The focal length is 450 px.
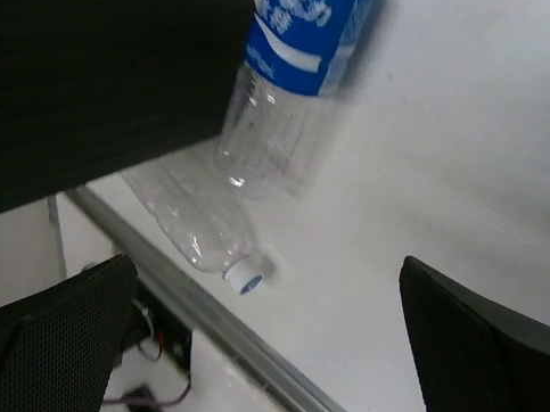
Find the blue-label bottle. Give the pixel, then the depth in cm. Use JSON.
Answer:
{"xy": [302, 44], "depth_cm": 26.6}

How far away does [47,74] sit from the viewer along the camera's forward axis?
24.1cm

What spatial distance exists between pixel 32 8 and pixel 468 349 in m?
0.25

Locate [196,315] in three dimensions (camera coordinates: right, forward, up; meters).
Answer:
(-0.103, 0.586, -0.144)

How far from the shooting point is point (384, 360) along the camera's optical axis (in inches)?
14.61

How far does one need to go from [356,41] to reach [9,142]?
211mm

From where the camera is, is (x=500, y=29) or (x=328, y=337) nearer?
(x=500, y=29)

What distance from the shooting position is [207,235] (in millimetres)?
430

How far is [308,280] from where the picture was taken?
0.41 m

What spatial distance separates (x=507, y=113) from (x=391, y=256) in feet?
0.44

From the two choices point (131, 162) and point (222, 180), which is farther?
point (222, 180)

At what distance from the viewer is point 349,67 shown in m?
0.31

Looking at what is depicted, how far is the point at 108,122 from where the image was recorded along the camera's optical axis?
286 mm

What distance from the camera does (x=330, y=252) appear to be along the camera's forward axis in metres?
0.38

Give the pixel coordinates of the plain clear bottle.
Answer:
(189,211)

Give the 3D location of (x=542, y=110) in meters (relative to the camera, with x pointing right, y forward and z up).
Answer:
(0.144, 0.235, 0.051)

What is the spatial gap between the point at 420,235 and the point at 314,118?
11.9 centimetres

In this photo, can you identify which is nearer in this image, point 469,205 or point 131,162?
point 469,205

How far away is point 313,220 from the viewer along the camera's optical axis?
381mm
